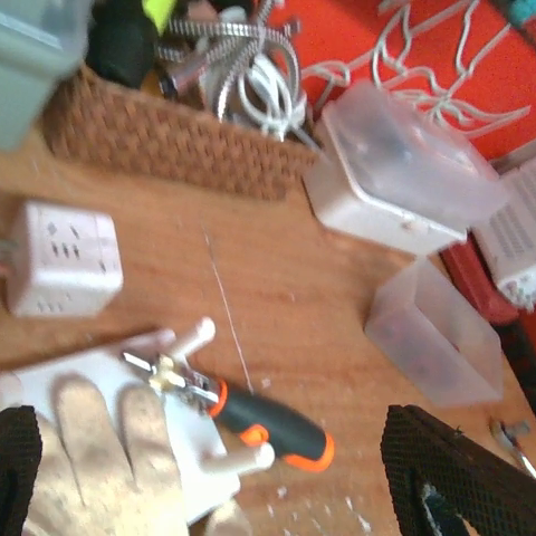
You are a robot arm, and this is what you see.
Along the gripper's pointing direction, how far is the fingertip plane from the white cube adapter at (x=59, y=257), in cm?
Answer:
Roughly 16.0 cm.
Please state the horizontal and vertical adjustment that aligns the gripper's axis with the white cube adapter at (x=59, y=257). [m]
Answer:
Left by 0.088 m, down by 0.029 m.
